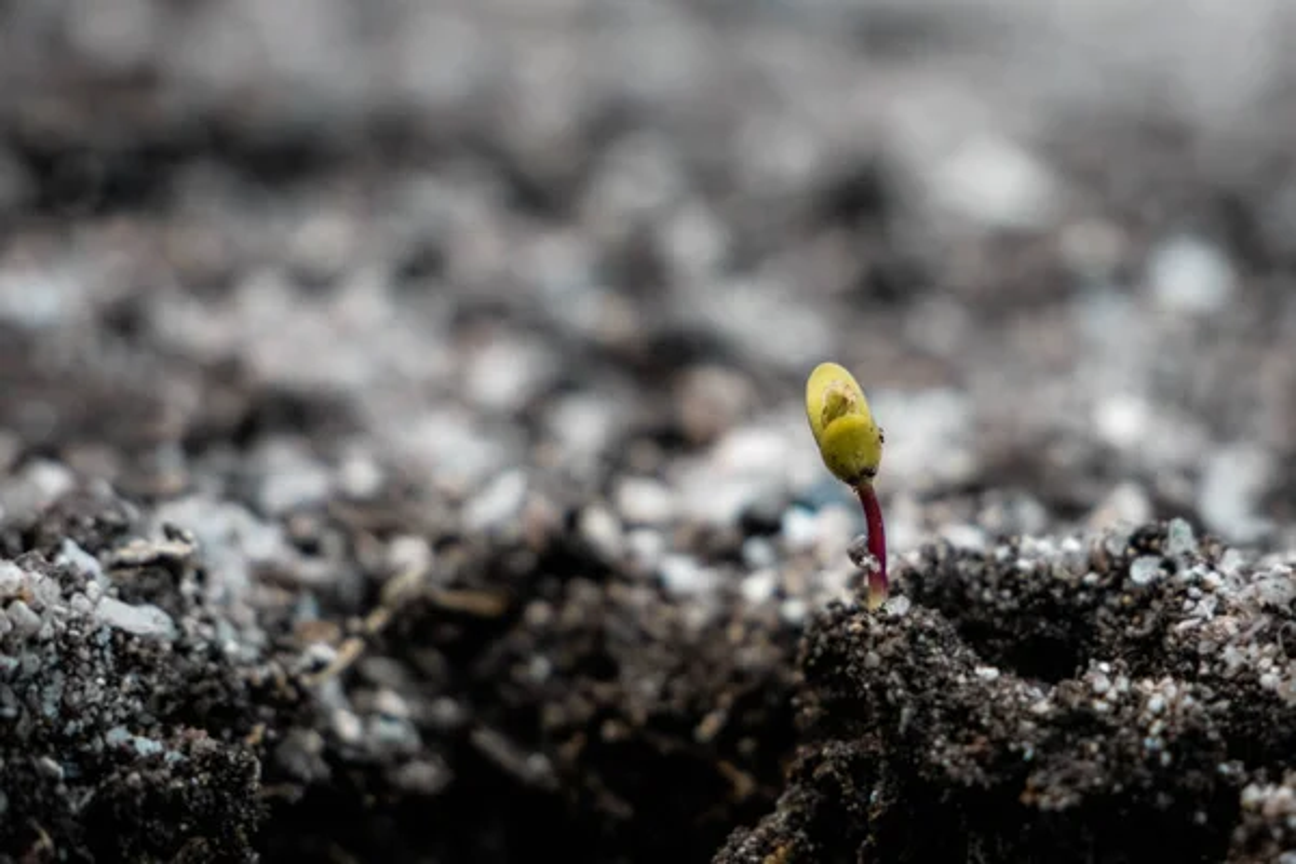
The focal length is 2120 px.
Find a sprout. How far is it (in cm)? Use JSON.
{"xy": [849, 454], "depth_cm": 15.8}
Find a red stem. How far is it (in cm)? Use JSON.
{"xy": [873, 545], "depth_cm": 16.5}
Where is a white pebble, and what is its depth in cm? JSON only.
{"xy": [135, 618], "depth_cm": 16.6}
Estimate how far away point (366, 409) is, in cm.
23.6
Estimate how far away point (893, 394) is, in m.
0.242
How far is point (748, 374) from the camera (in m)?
0.248
